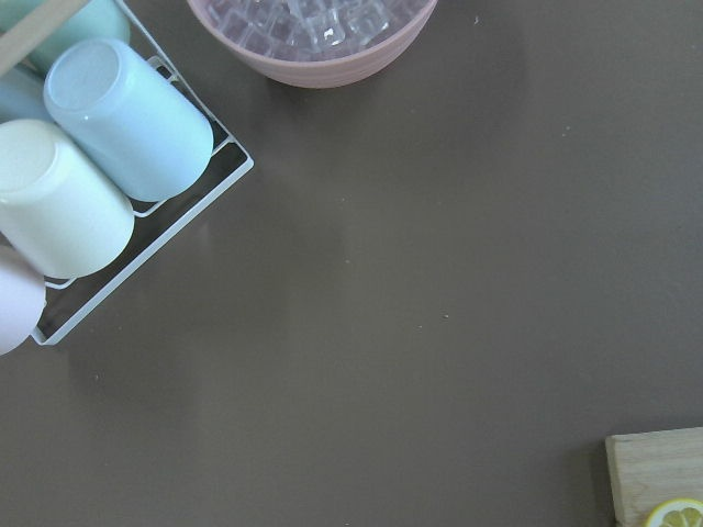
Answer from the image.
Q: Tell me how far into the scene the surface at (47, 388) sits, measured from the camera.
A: 41.7 cm
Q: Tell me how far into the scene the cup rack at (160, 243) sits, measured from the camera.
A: 42.5 cm
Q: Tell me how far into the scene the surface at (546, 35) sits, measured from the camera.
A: 43.5 cm
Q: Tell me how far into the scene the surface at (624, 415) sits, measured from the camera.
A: 38.6 cm
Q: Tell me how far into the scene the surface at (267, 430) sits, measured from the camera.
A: 40.1 cm
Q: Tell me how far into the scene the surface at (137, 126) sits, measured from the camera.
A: 29.6 cm
